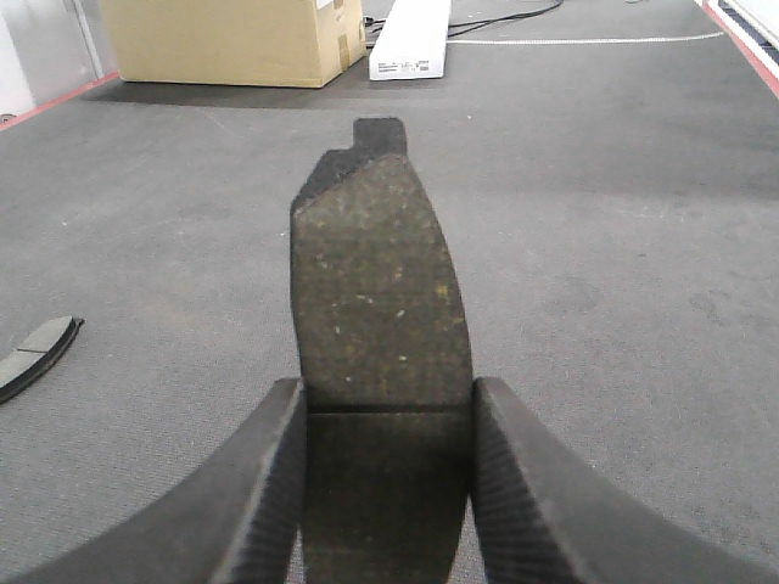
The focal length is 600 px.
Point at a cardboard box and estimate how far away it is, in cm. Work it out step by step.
Position in the image: (287, 43)
Edges: (112, 43), (364, 43)
Size in the image = 364 - 112 = 252 px
Real size ≈ 50.9 cm
Depth = focal length × real size / size in the image = 600 × 50.9 / 252 = 121.2 cm
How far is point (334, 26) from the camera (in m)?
1.153
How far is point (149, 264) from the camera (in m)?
0.642
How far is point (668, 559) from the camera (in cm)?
6.5
